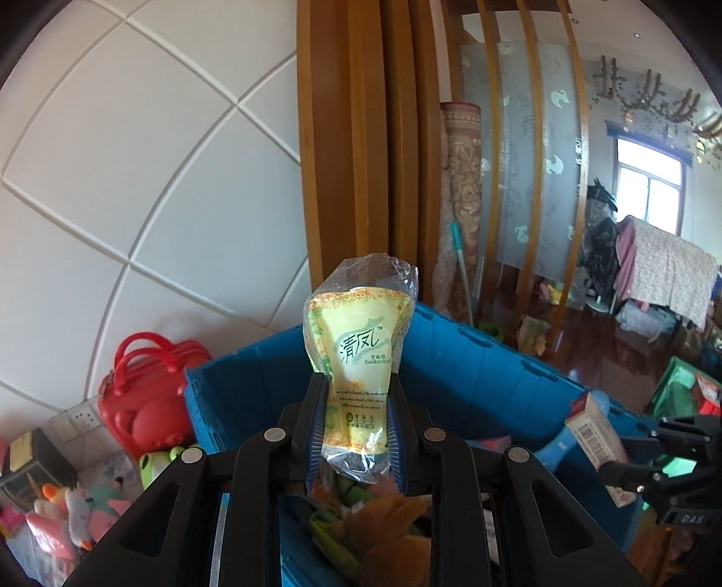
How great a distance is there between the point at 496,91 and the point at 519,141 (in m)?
0.268

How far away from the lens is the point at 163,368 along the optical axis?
0.451 metres

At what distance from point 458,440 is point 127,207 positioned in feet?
2.119

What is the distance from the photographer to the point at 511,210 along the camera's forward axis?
1142 millimetres

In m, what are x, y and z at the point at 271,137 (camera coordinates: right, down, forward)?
(-0.210, -0.425, 0.572)

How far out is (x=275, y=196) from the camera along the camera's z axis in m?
0.644

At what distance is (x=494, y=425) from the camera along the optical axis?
0.405m

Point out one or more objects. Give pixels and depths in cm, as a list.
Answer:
- yellow tissue pack [359,357]: 11.0 cm
- red toy bag [145,393]: 40.7 cm
- blue crate [474,375]: 42.3 cm

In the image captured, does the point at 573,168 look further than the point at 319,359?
Yes

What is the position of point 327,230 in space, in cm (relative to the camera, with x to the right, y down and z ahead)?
(-7.0, -19.0, 65.4)

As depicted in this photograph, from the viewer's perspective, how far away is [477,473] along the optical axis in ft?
0.213

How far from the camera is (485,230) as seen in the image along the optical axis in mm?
1235

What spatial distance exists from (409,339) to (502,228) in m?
1.046

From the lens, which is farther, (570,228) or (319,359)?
(570,228)

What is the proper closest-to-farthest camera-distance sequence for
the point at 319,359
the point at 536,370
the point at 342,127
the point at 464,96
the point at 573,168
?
the point at 319,359 < the point at 536,370 < the point at 342,127 < the point at 573,168 < the point at 464,96

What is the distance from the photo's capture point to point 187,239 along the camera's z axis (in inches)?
20.68

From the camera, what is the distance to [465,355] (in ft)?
1.414

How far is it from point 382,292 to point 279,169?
644 millimetres
